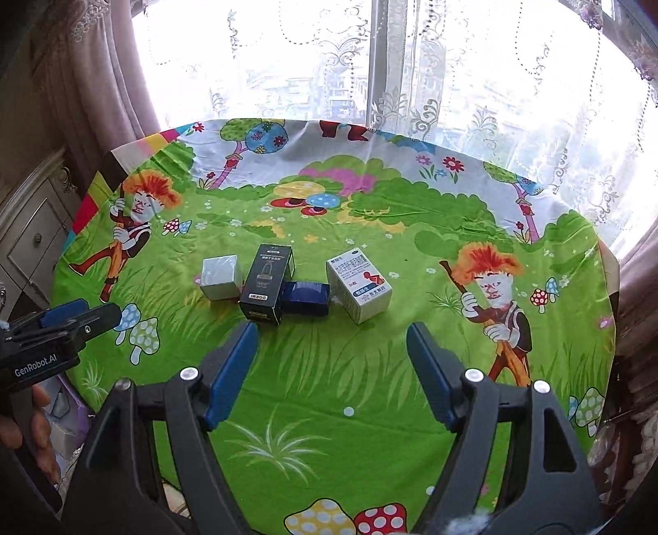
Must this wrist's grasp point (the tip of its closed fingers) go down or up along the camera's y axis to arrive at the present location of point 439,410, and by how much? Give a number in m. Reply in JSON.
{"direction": "down", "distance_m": 0.017}

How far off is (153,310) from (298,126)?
1.457ft

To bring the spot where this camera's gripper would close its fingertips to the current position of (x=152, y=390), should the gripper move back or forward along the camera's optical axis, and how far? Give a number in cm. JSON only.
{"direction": "back", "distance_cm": 6.7}

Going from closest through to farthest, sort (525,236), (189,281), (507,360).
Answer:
1. (507,360)
2. (189,281)
3. (525,236)

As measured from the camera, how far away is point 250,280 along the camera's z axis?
254 millimetres

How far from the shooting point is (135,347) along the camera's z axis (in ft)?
0.739

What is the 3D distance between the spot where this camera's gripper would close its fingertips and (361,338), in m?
0.138

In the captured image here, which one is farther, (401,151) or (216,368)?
(401,151)

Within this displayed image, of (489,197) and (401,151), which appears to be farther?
(401,151)

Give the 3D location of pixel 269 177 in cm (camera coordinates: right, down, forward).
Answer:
(-12.3, -14.8, 45.6)

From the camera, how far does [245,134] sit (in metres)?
0.499

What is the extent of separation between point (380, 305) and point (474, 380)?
0.623 feet

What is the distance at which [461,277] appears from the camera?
0.306m

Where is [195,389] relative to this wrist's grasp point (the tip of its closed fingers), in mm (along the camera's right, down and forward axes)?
(-47, 8, -63)

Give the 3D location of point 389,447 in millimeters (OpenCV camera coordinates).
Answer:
(52, 177, 178)

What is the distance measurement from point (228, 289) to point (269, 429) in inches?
6.16

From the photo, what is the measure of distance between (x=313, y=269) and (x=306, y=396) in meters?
0.155

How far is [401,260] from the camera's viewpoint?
1.066ft

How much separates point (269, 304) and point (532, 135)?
57.6 centimetres

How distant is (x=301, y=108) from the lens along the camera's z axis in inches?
20.76

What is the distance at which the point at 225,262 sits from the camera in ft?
0.900

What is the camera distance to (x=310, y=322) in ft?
0.869

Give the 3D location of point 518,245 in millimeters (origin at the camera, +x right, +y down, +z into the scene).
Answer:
(307, -16, 337)

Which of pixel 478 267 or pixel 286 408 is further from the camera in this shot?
pixel 478 267

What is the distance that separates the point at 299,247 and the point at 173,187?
1.000ft

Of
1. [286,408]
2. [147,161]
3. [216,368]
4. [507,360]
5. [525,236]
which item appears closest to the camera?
[216,368]

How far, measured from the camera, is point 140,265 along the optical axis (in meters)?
0.310
